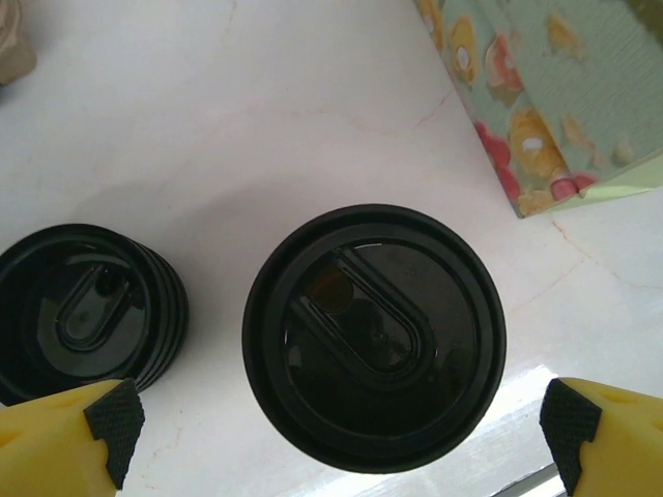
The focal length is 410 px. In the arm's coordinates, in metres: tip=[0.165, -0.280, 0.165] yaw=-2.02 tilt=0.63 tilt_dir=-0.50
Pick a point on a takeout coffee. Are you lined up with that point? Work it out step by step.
Takeout coffee: pixel (372, 337)
Spot straight below the gripper: (334, 379)
Gap right in the image: about 0.013 m
Gap up in the image: about 0.013 m
Image right, in the arm's axes = (cos(yaw), sin(yaw)) = (cos(-2.02), sin(-2.02)) = (-0.434, -0.901)
Image up, in the arm's axes = (-sin(yaw), cos(yaw)) = (0.901, -0.434)
Move = gap right * image right + gap up * image up = 0.013 * (-0.434, -0.901) + 0.013 * (0.901, -0.434) = (0.006, -0.017) m
New position = tip + move = (0.165, -0.280) + (0.006, -0.017) = (0.171, -0.297) m
Distance to move = sqrt(0.006^2 + (-0.017)^2) = 0.018 m
Lined up (within 0.02 m)? 0.018 < 0.02, so yes
